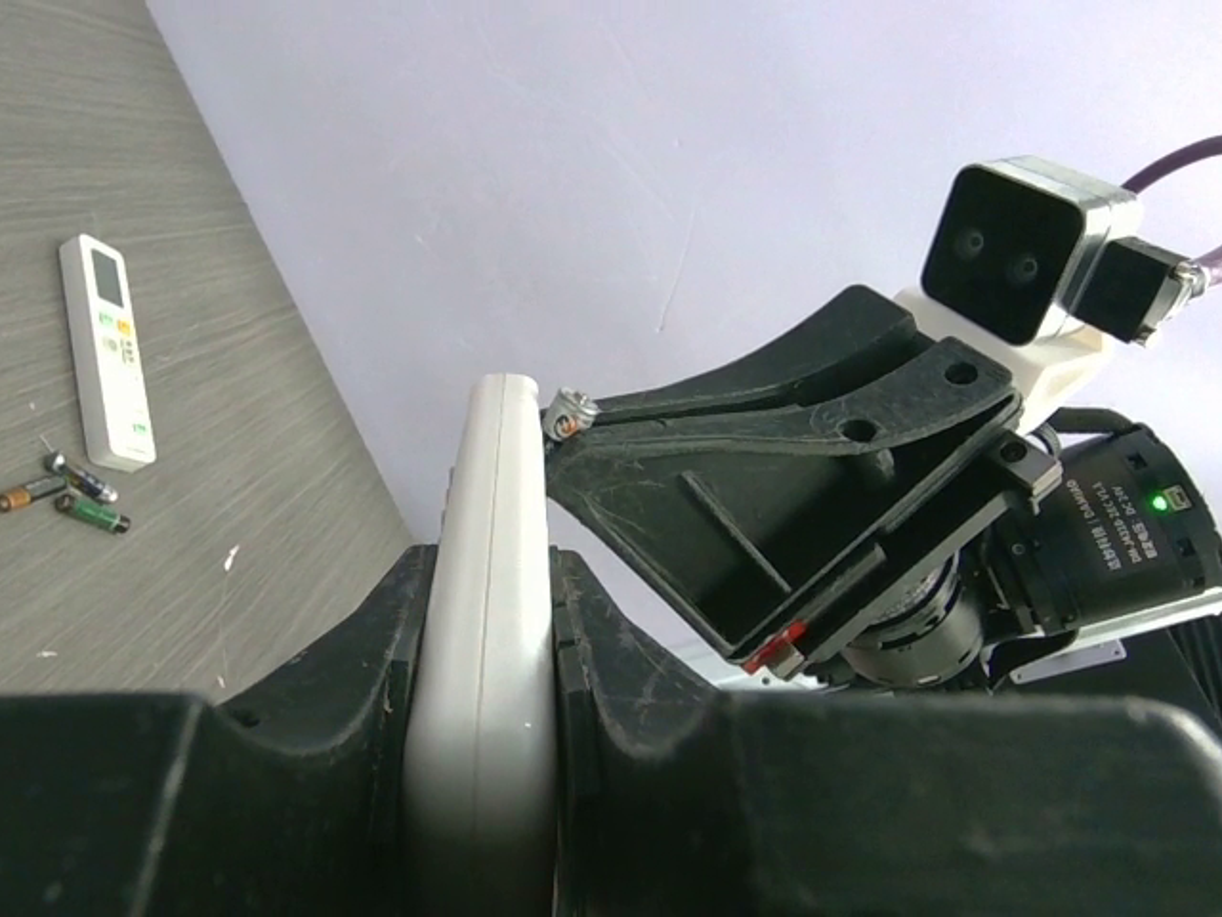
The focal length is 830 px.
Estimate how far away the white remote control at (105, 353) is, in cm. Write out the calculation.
True size ≈ 3.9 cm
Opposite edges: (74, 358), (138, 348)
Apparent size = √((138 − 74)² + (358 − 348)²) = 65 px
Distance = focal length × true size / apparent size = 830 × 3.9 / 65 = 49.8 cm
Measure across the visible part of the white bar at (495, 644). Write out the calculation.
True size ≈ 1.6 cm
Opposite edges: (422, 644), (550, 644)
Apparent size = 550 − 422 = 128 px
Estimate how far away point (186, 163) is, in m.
0.702
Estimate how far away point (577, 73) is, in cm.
72.8
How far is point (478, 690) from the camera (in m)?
0.094
